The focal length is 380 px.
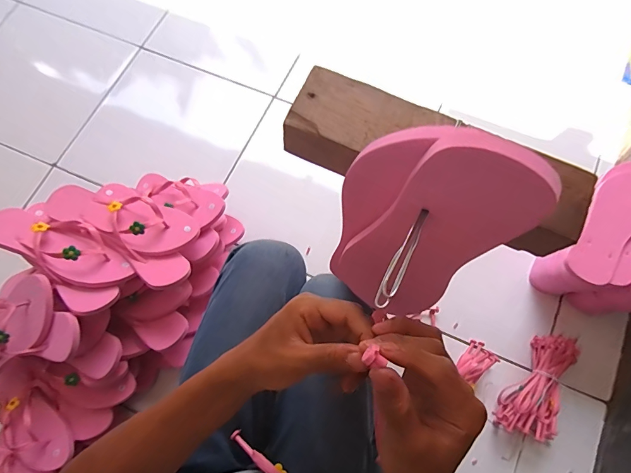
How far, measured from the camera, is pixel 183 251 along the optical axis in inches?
24.95

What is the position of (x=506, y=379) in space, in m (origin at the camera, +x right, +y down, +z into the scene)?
(0.378, 0.285, 0.724)

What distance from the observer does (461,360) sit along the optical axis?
2.392 feet

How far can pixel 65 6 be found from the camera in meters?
1.216

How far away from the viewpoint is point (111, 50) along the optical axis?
1.347m

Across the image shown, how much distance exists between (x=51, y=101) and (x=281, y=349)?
56.45 inches

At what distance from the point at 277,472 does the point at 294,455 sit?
0.026 meters

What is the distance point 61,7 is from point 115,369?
1.168m

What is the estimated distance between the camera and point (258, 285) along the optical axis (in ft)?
1.581

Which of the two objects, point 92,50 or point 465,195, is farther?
point 92,50

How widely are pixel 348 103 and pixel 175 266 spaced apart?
43.6 cm

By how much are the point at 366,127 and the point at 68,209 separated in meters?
0.577

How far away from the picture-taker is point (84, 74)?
53.62 inches

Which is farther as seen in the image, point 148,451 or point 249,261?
point 249,261

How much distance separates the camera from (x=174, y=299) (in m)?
0.658

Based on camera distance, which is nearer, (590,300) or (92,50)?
(590,300)

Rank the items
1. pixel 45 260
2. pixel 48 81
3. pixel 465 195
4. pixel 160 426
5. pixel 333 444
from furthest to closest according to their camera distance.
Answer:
pixel 48 81 → pixel 45 260 → pixel 333 444 → pixel 160 426 → pixel 465 195

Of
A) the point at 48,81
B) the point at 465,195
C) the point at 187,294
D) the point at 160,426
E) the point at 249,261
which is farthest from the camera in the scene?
the point at 48,81

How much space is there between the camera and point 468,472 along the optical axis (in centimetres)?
66.5

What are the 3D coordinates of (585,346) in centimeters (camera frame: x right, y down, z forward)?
(54.9, 22.6, 75.1)

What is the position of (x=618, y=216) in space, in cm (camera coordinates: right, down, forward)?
(50.7, -3.0, 64.4)

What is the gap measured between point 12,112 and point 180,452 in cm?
132.6

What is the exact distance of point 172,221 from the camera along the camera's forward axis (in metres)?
0.649
